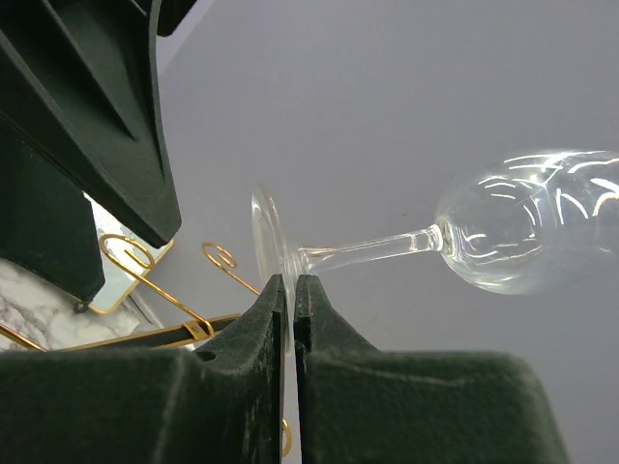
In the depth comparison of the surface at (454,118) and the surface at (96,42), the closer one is the surface at (96,42).
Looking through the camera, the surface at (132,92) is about 0.132 meters away.
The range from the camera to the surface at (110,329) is 0.659 meters.
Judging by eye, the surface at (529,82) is 0.579 meters from the camera.
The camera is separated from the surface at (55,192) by 0.163 meters.
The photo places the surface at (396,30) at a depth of 0.642 meters.
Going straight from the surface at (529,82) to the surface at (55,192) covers 0.647 meters.
